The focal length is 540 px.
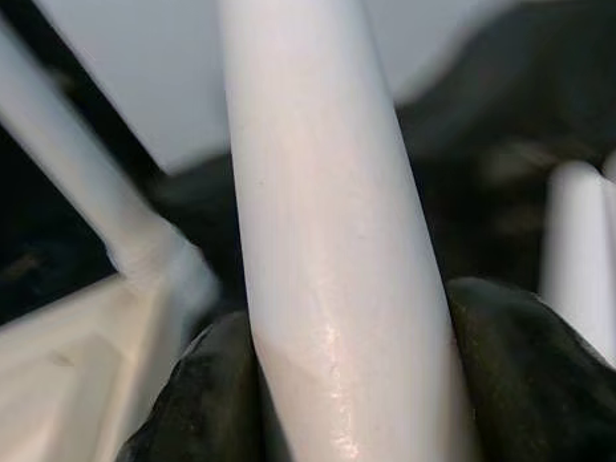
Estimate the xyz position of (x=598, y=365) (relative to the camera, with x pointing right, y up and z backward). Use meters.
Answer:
(0.035, -0.016, -0.063)

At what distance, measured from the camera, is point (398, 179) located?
0.093 m

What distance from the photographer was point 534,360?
66 mm

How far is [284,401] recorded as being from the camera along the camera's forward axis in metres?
0.076

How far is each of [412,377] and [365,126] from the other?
45mm

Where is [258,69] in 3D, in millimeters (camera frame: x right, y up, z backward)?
(-10, 31, -106)

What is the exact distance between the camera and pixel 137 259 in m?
0.376

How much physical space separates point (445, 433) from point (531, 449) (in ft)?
0.042

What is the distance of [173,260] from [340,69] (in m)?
0.301

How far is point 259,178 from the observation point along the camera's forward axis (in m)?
0.096

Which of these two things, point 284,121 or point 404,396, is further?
point 284,121

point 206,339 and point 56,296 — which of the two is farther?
point 56,296

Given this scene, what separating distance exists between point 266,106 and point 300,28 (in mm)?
19

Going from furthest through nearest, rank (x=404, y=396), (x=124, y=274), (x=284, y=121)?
(x=124, y=274) > (x=284, y=121) > (x=404, y=396)

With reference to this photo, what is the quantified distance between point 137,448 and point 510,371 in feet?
0.154

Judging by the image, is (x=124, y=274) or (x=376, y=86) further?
(x=124, y=274)

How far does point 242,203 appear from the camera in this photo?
0.323ft

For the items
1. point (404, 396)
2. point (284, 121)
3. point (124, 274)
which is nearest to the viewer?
point (404, 396)

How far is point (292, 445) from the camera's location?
0.239 feet

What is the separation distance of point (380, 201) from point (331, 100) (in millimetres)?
23

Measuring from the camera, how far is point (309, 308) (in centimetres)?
7.9

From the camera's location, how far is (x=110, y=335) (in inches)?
13.10

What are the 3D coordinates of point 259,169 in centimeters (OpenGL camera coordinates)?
(-0.9, 1.1, -9.7)
